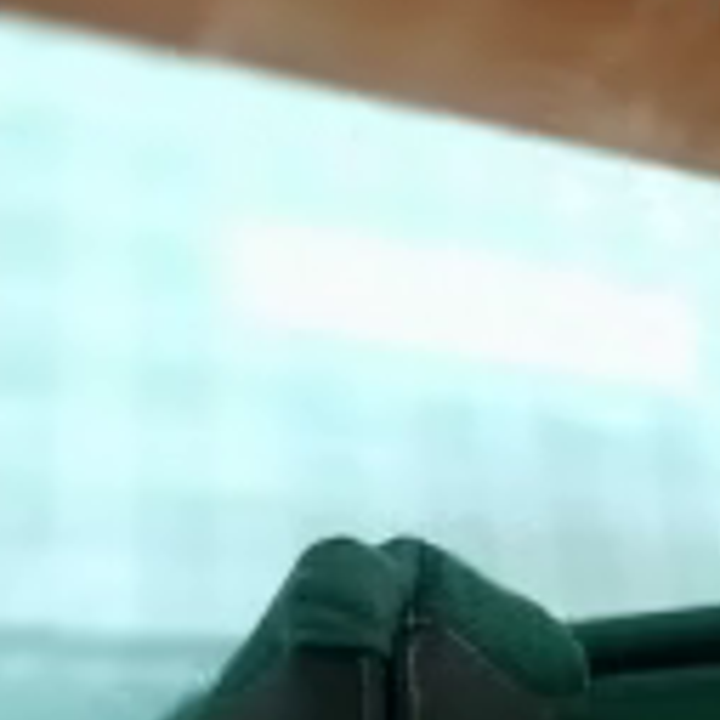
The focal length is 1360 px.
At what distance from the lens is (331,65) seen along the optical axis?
84.3cm

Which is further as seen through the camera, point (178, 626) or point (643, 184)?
point (643, 184)

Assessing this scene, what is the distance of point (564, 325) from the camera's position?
807 millimetres

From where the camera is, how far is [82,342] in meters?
0.669

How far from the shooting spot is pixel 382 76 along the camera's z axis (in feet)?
2.810

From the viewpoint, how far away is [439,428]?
2.388ft

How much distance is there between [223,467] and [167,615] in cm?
8.5

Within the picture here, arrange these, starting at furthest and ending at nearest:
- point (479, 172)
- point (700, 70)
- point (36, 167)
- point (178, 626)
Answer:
point (700, 70) > point (479, 172) > point (36, 167) > point (178, 626)

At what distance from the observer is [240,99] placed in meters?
0.801

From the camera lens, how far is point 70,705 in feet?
1.857

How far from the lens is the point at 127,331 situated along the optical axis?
68.4 cm

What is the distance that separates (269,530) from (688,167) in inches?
17.50

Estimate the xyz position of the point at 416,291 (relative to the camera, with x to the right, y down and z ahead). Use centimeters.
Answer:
(3.2, -3.8, 77.6)

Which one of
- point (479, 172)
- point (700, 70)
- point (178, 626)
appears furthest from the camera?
point (700, 70)

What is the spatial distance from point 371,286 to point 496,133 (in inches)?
6.74

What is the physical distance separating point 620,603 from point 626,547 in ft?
0.118

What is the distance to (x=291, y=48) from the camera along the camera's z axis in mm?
837

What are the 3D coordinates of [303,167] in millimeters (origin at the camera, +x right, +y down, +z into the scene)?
(-32, -111, 792)

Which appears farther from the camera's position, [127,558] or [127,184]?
[127,184]

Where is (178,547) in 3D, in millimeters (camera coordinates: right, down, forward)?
(-84, 86, 628)

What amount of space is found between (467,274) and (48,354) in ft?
0.850

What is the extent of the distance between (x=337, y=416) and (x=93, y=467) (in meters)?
0.134

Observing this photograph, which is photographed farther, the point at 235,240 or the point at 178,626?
the point at 235,240
